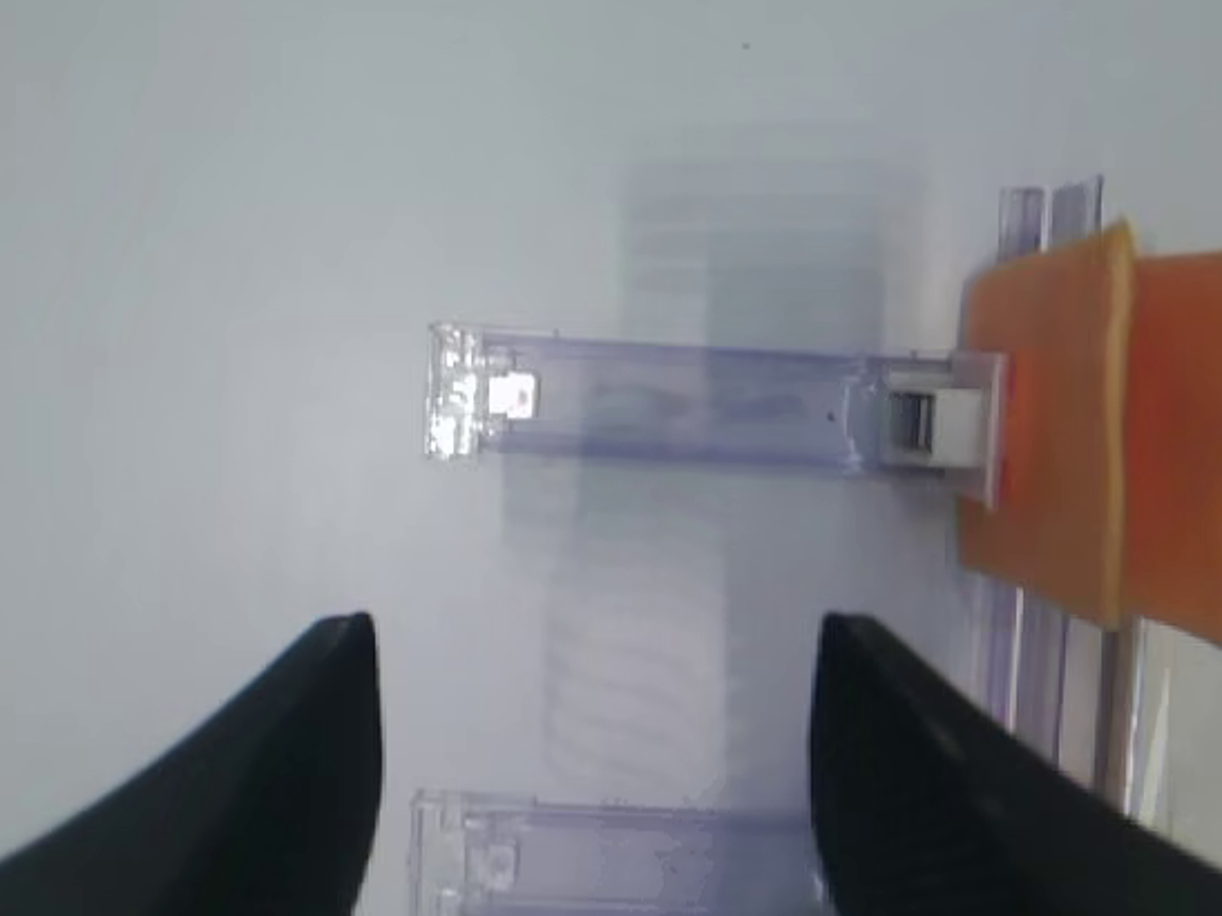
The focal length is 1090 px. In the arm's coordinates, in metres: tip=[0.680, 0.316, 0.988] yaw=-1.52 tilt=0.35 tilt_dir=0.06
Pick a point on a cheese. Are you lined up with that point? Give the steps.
Cheese: pixel (1093, 430)
Spot straight below the gripper: (589, 484)
Error right in the image ~ 0.106 m
Error up in the image ~ 0.020 m
Image right, in the arm's axes = (cos(yaw), sin(yaw)) = (cos(-1.52), sin(-1.52)) = (0.051, -0.999)
Image up, in the arm's axes = (-sin(yaw), cos(yaw)) = (0.999, 0.051)
Move = error right * image right + error up * image up = 0.106 * (0.051, -0.999) + 0.020 * (0.999, 0.051) = (0.025, -0.105) m
New position = tip + move = (0.680, 0.316) + (0.025, -0.105) = (0.705, 0.211) m
Length of the move = sqrt(0.025**2 + (-0.105)**2) = 0.108 m
Lined up (within 0.02 m)? 0.108 >= 0.02, so no
